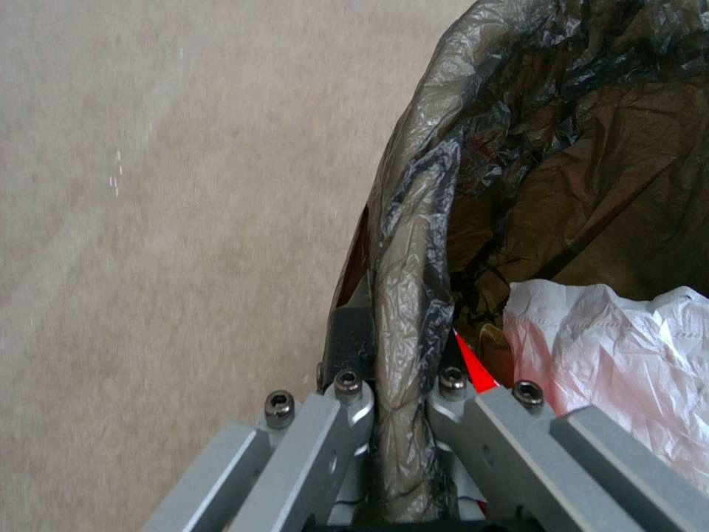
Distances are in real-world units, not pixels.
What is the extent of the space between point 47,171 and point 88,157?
0.050 meters

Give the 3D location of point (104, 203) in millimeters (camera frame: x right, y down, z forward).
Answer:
(-330, -65, 473)

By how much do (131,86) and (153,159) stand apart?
15.7 centimetres

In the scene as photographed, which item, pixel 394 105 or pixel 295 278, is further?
pixel 394 105

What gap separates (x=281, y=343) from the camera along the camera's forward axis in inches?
16.03

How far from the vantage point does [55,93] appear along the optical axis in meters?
0.576

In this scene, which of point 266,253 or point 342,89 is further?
point 342,89

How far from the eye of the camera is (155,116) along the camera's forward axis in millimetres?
568

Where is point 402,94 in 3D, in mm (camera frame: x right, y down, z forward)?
(86, -234, 641)

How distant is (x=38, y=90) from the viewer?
575mm

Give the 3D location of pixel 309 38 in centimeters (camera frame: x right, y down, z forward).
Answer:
(-8.7, -33.9, 70.4)

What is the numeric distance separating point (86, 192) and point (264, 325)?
293 millimetres

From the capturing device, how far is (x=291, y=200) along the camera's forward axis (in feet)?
1.657

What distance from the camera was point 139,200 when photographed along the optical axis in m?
0.481

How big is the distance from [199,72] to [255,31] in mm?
140

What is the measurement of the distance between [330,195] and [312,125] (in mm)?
125

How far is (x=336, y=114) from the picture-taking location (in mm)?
603

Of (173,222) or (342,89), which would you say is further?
(342,89)

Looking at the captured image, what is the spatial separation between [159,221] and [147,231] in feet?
0.060

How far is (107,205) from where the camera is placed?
0.472 meters

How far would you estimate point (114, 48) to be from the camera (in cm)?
64.8
